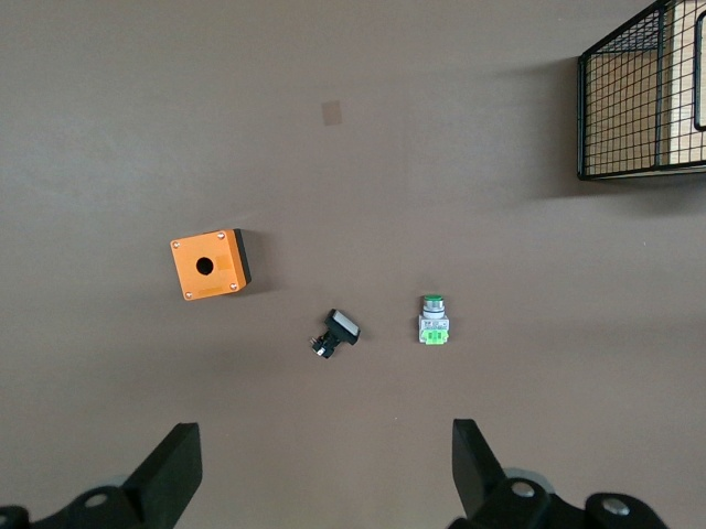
In this picture, how far from the camera is the spot at pixel x=539, y=229?
Approximately 578 mm.

How far apart are the spot at pixel x=260, y=442 and the spot at pixel x=543, y=163 in real space, point to point?
Approximately 560 mm.

In terms of depth, which comes first from the camera: the spot at pixel x=538, y=187 or the spot at pixel x=651, y=160?
The spot at pixel x=651, y=160.

Depth reading at the spot at pixel x=125, y=272?
Approximately 594 mm.

How far is the spot at pixel x=538, y=414 from me, looking through this camera?
Approximately 617 mm.

How far is the spot at pixel x=260, y=442 from me, looking through this camera?
Approximately 630 mm.

